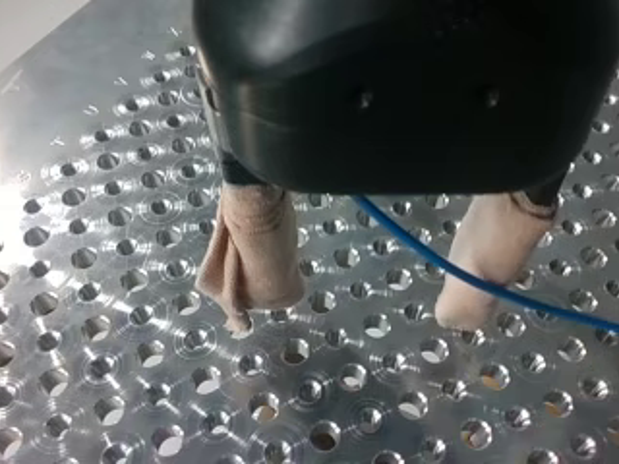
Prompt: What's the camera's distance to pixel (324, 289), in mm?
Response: 200

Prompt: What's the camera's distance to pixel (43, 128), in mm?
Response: 243

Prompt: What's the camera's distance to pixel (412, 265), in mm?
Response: 206

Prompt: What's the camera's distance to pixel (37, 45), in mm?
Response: 273

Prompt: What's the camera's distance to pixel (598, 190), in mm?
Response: 227

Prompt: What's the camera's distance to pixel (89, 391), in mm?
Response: 179

